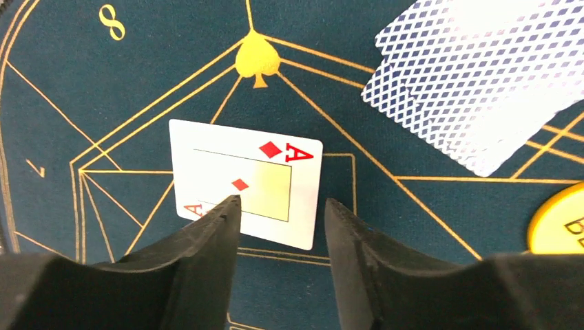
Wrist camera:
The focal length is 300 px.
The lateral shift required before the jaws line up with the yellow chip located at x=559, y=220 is 107 mm right.
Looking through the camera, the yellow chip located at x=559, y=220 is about 113 mm away.
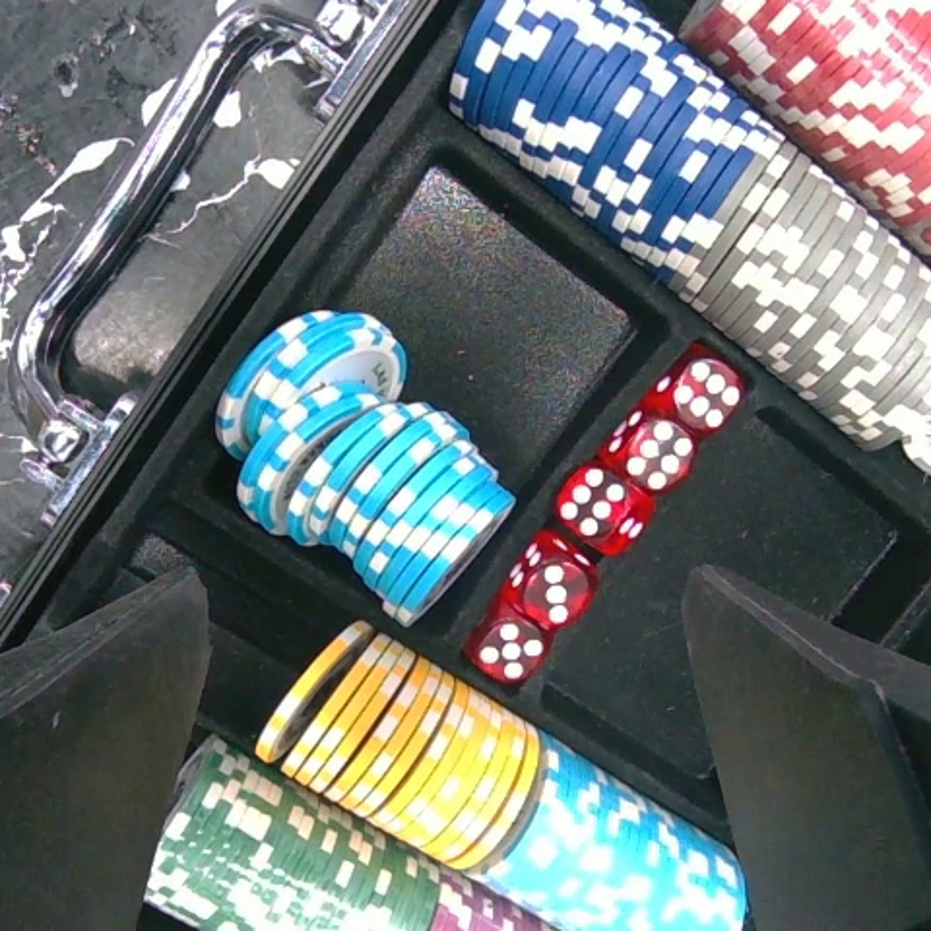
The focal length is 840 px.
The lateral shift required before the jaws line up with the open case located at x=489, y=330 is 10 mm right.
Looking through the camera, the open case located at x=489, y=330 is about 208 mm away.
